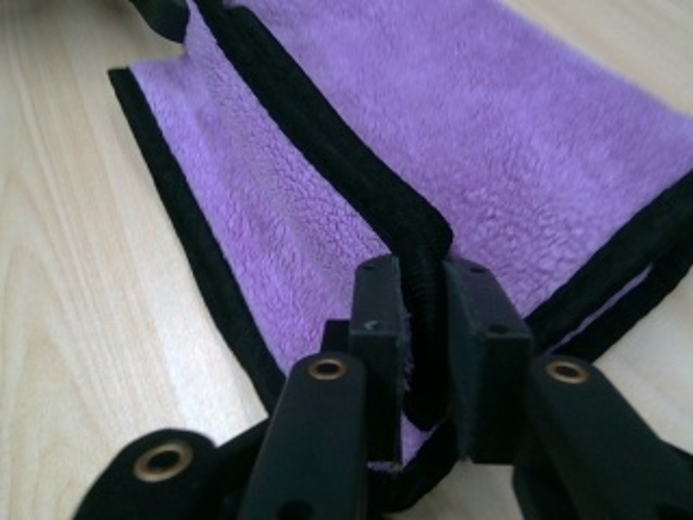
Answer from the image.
For the spot at (22, 105) and the black hem @ (347, 172), how much farther from the camera is the first?
9.5 cm.
What's the spatial distance between the spot at (22, 105) and the spot at (325, 226)?
18.1 cm.
Answer this for the image: the spot at (100, 245) closer to the camera than the spot at (568, 386)? Answer yes or no.
No.
Now find how far the spot at (200, 165) is from the black hem @ (347, 172).
7.5 cm.
closer one? the spot at (265, 105) / the spot at (535, 440)
The spot at (535, 440).
How far does the spot at (200, 165) lie from the point of view of this shot?
17.8 cm.
I need to know if the spot at (325, 226) is closer than 7 cm to the camera. Answer yes or no.
No.
